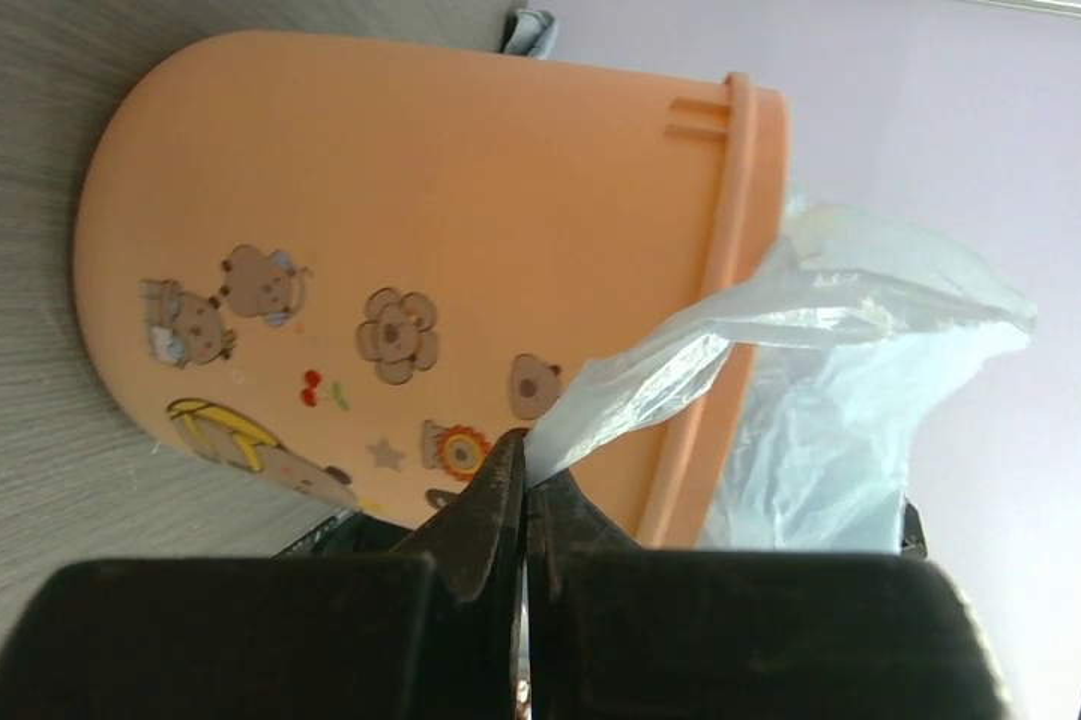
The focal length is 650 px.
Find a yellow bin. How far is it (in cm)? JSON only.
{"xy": [398, 224], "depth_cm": 20.8}
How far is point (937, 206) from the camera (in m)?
0.833
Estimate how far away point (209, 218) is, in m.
0.219
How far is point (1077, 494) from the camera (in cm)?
84.4
